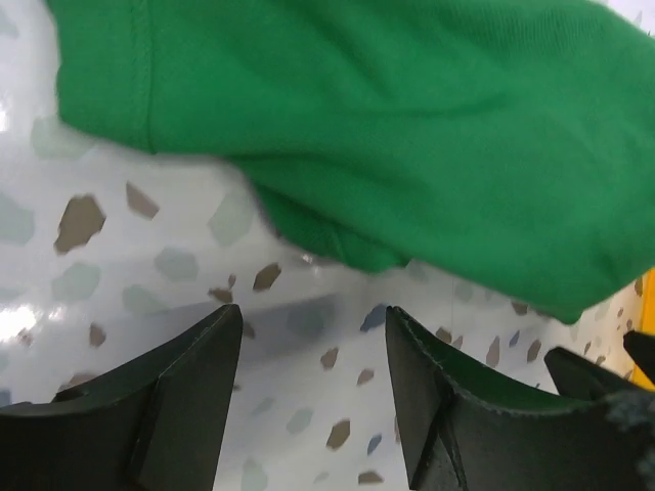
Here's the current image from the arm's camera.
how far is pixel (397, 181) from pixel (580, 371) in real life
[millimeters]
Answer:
About 139 mm.
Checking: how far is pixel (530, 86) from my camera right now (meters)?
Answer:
Estimated at 0.162 m.
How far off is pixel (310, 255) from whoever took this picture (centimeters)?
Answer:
17.0 cm, roughly.
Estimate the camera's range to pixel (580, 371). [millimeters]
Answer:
I'd estimate 191 mm.
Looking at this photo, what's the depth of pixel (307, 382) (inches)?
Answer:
The camera is 7.1 in from pixel (307, 382).
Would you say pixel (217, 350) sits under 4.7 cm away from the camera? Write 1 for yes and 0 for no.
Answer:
0
